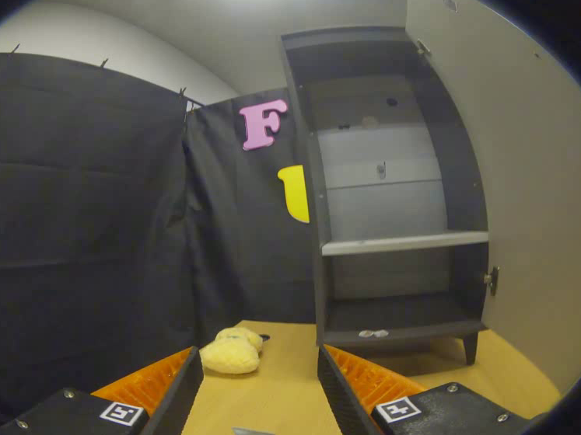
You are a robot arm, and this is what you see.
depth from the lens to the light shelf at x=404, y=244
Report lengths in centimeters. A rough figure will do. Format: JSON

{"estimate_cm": 40}

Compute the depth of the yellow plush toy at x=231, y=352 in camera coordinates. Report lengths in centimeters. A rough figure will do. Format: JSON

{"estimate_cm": 45}

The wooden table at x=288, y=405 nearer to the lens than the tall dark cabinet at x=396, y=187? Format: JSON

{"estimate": true}

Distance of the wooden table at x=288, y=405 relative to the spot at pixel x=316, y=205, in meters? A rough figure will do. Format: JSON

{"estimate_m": 0.42}

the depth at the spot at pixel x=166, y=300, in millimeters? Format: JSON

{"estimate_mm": 865}

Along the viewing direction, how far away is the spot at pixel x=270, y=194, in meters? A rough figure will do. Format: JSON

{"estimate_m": 1.08}

